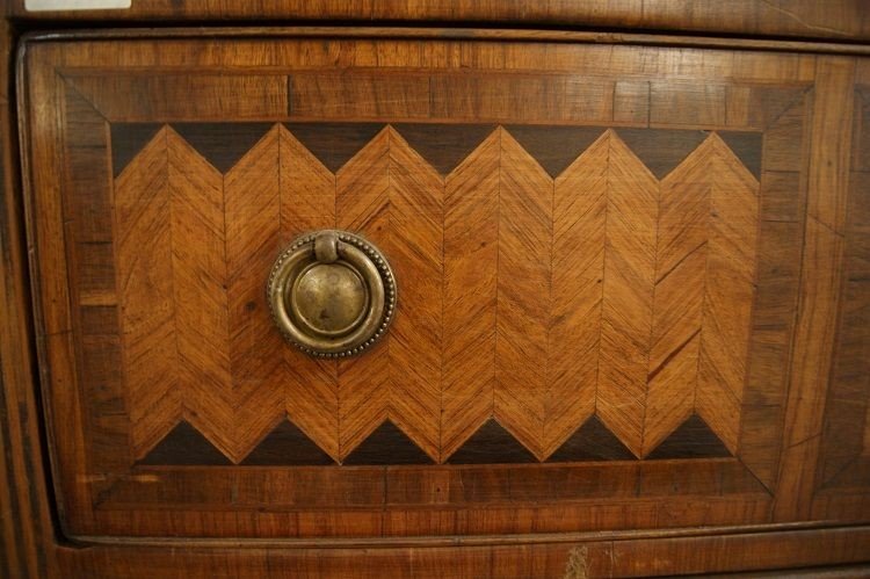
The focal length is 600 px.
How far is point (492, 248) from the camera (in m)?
0.239
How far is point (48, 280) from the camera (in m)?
0.238
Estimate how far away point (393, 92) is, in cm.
23.3
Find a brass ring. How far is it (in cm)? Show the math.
Pixel: (332, 294)
Edges: (277, 259), (386, 328)
Apparent size = √((386 - 277)² + (328 - 259)²) = 129 px
Real size ≈ 5.0 cm
Depth = focal length · real size / apparent size = 600 · 5.0 / 129 = 23.3 cm
